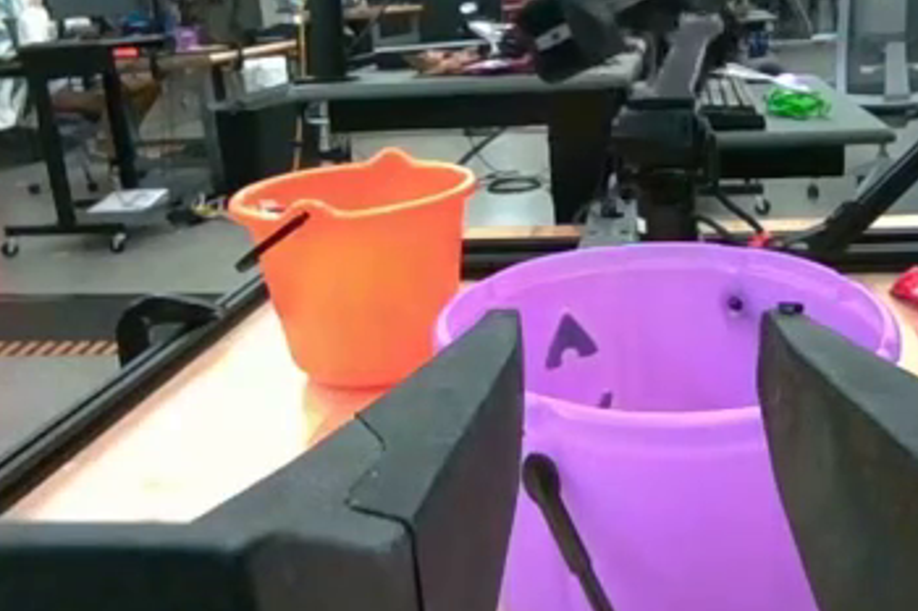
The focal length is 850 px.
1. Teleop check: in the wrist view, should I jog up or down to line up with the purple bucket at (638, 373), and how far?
Down: 17.1 centimetres
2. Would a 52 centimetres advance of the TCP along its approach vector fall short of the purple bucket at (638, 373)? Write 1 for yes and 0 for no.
0
